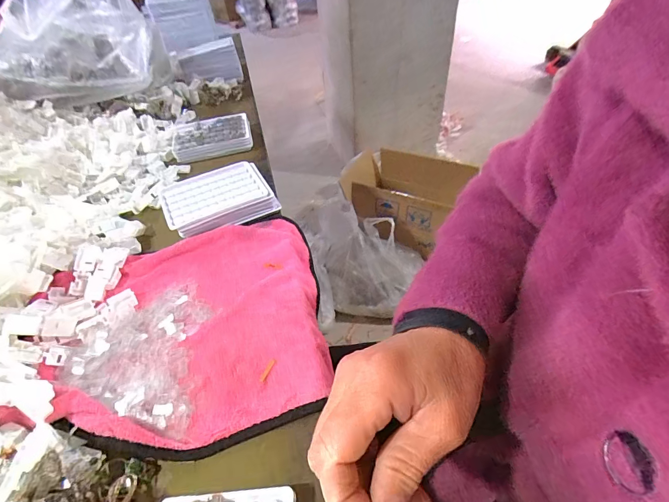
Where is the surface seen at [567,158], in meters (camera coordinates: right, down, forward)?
(0.163, -0.065, 0.250)

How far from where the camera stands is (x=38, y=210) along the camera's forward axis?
451 millimetres

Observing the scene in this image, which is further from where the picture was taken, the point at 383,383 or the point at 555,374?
the point at 555,374

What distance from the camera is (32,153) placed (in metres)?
0.49

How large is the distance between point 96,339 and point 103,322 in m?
0.02

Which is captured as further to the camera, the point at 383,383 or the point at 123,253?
the point at 123,253

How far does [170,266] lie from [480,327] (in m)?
0.35

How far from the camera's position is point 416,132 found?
1889 millimetres

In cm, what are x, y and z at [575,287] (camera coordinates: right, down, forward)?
(14.4, 2.2, 21.3)

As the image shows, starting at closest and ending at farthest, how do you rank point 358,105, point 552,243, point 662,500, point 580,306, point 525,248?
point 662,500 < point 580,306 < point 552,243 < point 525,248 < point 358,105

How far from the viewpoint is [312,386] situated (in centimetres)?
31.7

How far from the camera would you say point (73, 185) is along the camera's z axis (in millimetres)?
514

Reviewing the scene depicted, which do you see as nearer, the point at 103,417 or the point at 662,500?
the point at 662,500

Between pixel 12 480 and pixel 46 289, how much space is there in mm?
205

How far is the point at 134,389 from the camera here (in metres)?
0.32

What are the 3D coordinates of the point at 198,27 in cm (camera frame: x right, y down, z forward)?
(-28.6, -47.1, 75.2)

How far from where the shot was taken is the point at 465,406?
0.19 m

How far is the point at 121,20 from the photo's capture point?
50.9 cm

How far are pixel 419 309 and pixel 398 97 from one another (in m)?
1.74

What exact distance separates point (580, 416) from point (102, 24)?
70.7cm

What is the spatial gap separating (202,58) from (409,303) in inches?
28.86

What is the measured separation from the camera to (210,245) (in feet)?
1.47

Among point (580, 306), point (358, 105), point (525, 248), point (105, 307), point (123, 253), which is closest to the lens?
point (580, 306)
